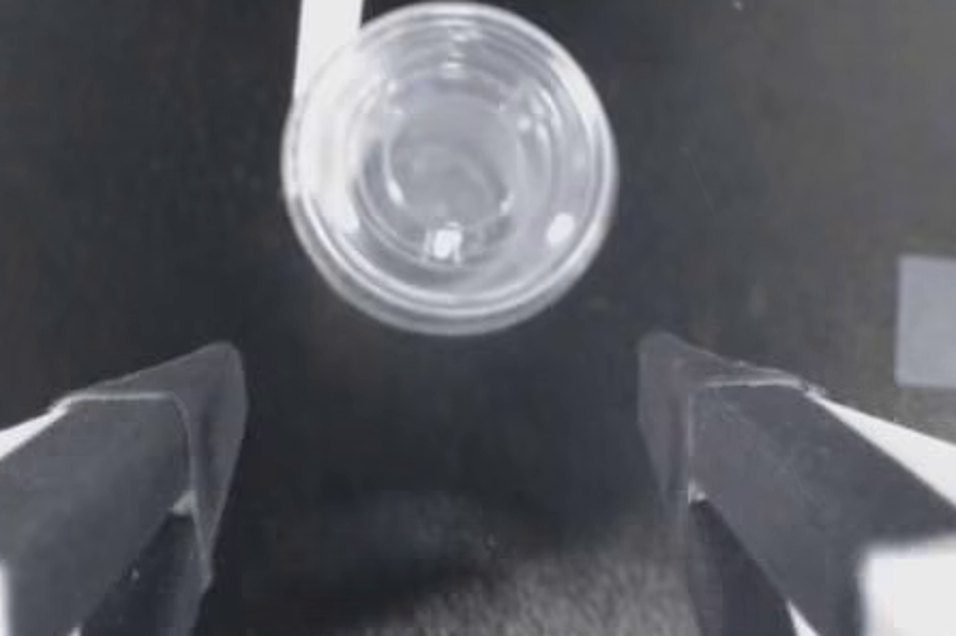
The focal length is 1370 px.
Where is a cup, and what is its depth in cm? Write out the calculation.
Pixel: (451, 168)
Edge pixels: (341, 45), (558, 297)
Size in the image = sqrt((558 - 341)^2 + (297 - 45)^2) = 333 px
Physical size ≈ 5.2 cm
Depth = focal length * physical size / size in the image = 1370 * 5.2 / 333 = 21.4 cm
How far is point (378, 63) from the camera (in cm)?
21.4
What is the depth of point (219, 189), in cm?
21.2
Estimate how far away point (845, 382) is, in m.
0.220
